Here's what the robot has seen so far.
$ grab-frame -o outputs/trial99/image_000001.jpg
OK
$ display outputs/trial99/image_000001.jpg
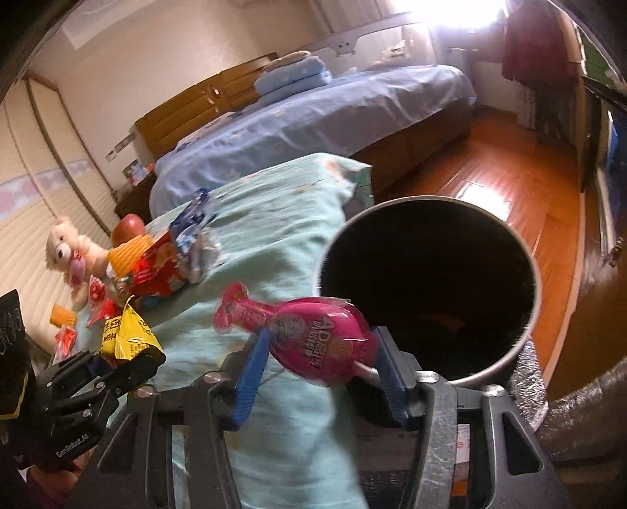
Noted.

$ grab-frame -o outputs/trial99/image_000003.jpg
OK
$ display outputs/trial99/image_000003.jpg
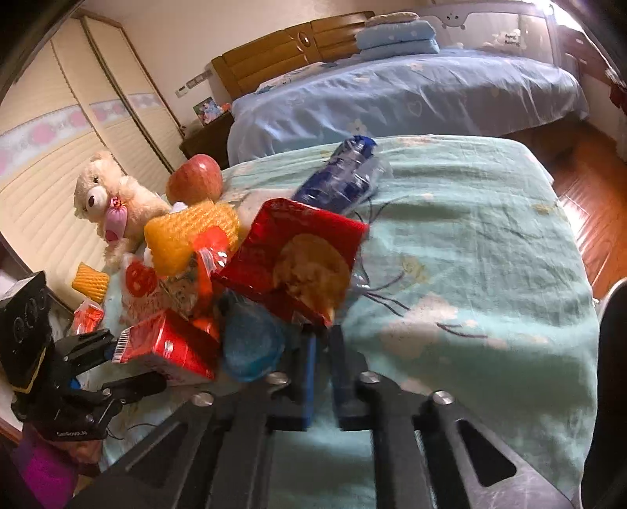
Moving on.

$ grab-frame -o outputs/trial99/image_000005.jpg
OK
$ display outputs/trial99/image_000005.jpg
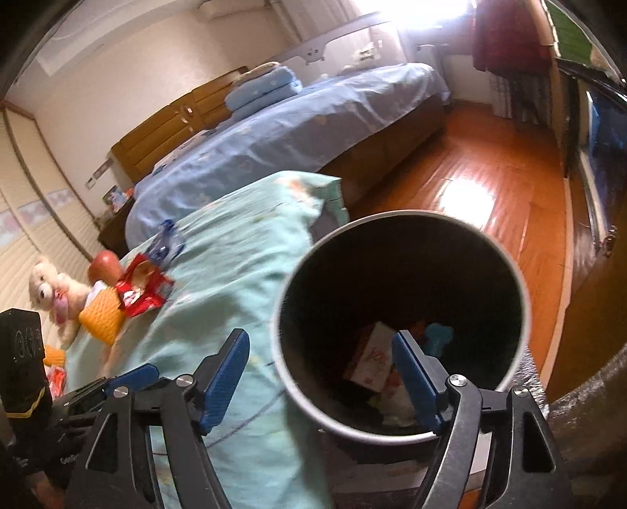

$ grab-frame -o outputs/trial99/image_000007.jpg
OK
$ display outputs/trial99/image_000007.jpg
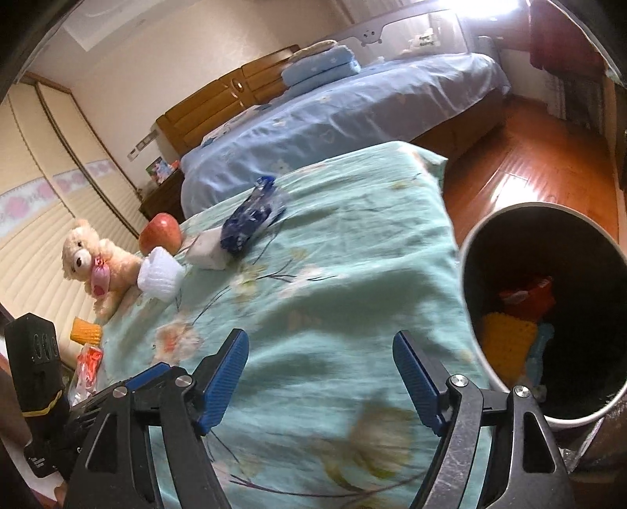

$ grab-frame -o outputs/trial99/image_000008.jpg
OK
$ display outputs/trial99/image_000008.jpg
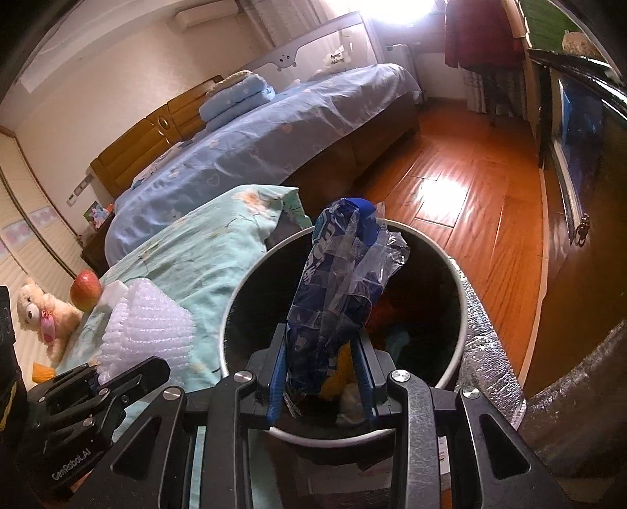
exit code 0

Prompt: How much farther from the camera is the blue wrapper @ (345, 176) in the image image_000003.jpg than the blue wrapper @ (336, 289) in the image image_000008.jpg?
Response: 5 cm.

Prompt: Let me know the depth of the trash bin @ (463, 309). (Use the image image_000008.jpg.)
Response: 14 cm.

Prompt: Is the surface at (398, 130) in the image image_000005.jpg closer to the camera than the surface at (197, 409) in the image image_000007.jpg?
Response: No.

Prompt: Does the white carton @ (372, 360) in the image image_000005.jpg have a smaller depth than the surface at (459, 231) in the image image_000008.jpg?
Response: Yes.

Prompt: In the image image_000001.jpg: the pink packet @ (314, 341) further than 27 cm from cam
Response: No.

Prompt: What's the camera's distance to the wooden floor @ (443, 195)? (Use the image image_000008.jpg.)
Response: 88 cm.

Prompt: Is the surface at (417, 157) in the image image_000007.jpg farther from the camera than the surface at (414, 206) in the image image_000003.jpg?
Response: Yes.

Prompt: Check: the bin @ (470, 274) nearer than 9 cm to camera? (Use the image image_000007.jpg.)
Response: No.

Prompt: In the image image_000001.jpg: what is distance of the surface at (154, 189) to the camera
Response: 59 cm.

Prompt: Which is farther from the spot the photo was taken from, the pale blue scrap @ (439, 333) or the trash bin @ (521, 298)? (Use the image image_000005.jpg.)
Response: The pale blue scrap.

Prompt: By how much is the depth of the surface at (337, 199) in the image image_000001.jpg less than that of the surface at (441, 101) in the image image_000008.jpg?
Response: 132 cm.

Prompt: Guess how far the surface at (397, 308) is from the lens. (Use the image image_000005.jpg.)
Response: 29 cm.

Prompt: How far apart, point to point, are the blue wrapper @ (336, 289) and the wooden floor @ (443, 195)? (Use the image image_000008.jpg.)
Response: 98 cm.

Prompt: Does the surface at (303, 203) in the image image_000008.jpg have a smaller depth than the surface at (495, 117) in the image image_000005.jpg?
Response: Yes.

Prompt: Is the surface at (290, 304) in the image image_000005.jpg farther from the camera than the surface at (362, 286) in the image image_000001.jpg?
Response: No.

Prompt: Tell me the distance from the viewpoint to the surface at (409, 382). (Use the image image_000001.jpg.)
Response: 7 cm.

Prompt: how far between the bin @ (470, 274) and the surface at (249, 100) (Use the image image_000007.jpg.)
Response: 260 cm.

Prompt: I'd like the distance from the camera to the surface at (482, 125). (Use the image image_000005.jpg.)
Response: 121 cm.

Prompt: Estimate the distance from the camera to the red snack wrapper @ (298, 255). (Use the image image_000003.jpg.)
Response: 11 cm.

